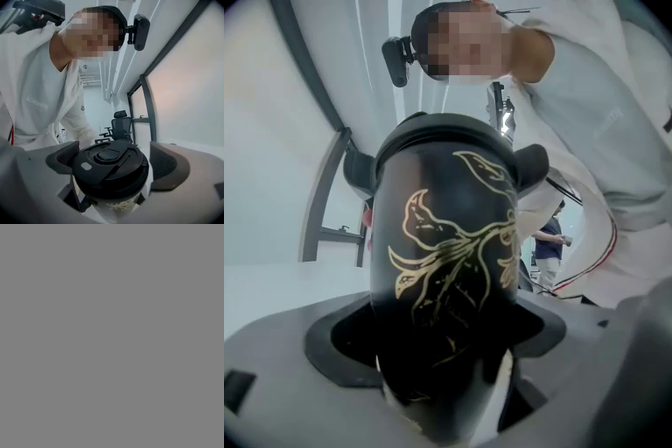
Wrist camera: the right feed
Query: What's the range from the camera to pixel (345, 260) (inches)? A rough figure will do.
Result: Relative to the camera, pixel (345, 260) sits at a depth of 47 inches.
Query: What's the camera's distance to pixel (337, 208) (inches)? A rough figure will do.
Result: Looking through the camera, pixel (337, 208) is about 39 inches away.
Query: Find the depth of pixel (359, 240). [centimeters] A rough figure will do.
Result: Seen from the camera, pixel (359, 240) lies at a depth of 146 centimeters.
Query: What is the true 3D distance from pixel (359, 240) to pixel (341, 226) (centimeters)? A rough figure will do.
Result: distance from pixel (359, 240) to pixel (341, 226) is roughly 42 centimeters
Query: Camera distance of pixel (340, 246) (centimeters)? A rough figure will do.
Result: From the viewpoint of this photo, pixel (340, 246) is 108 centimeters away.
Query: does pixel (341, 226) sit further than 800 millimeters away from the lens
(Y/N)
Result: Y
